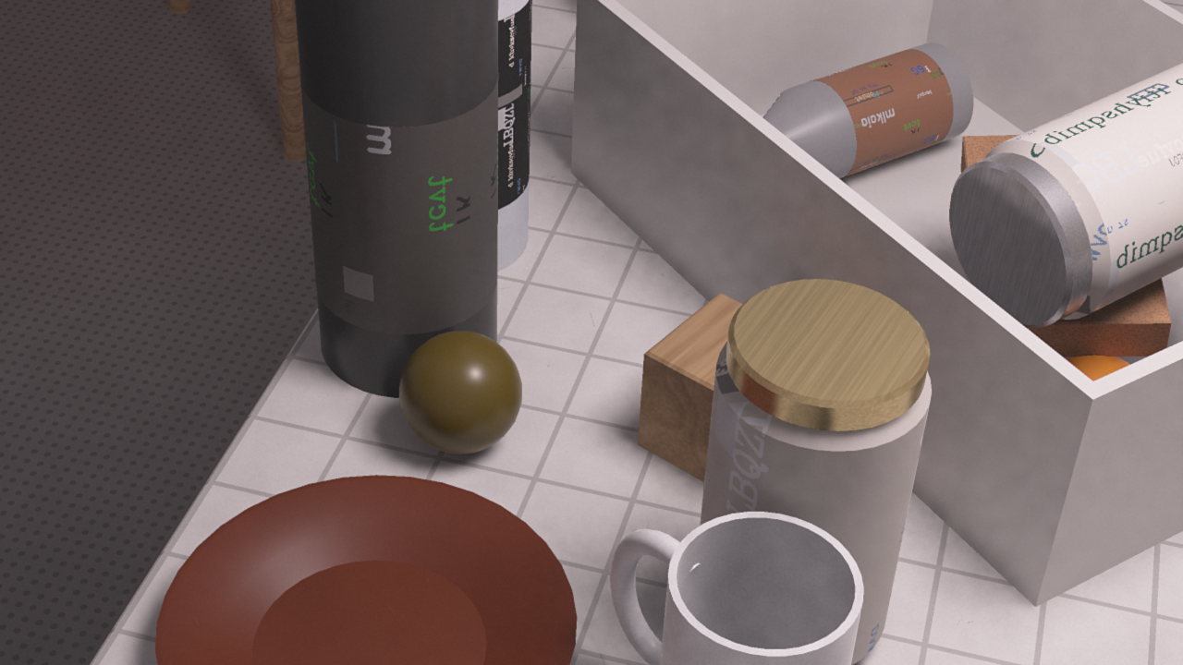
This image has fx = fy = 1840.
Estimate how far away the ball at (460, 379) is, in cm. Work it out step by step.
Actual size ≈ 5.6 cm
Edge pixels: (460, 331), (460, 453)
Apparent size = 453 - 331 = 122 px
Depth = focal length · actual size / apparent size = 1840 · 5.6 / 122 = 84.5 cm
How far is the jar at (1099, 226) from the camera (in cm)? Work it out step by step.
Actual size ≈ 8.1 cm
Edge pixels: (1052, 121), (1129, 293)
Apparent size = √((1129 - 1052)² + (293 - 121)²) = 188 px
Depth = focal length · actual size / apparent size = 1840 · 8.1 / 188 = 79.3 cm
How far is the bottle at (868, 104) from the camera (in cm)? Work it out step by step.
Actual size ≈ 5.5 cm
Edge pixels: (855, 66), (887, 161)
Apparent size = √((887 - 855)² + (161 - 66)²) = 100 px
Depth = focal length · actual size / apparent size = 1840 · 5.5 / 100 = 101.2 cm
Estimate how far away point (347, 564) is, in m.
0.797
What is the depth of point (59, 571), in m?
1.622
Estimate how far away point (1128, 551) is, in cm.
81.8
